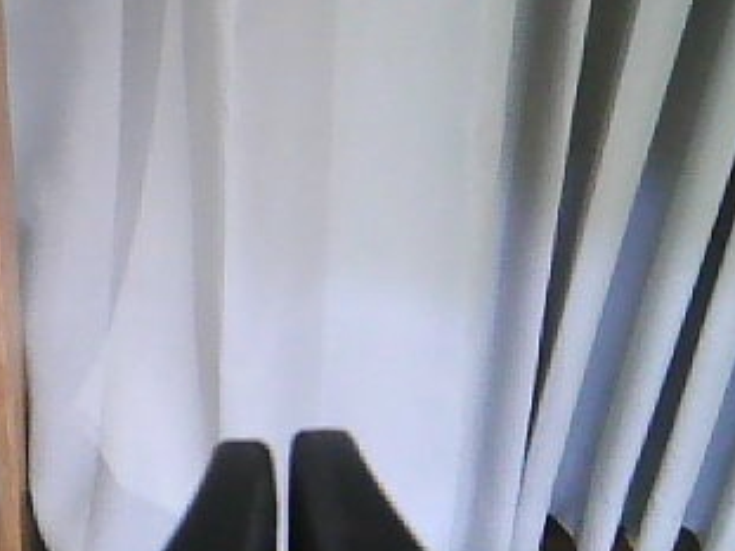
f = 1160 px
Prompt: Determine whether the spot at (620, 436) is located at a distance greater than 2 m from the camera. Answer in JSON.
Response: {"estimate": false}

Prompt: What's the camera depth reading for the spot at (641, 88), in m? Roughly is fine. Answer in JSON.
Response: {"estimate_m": 1.06}

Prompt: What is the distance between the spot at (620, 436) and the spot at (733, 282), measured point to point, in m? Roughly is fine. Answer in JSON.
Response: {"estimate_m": 0.21}

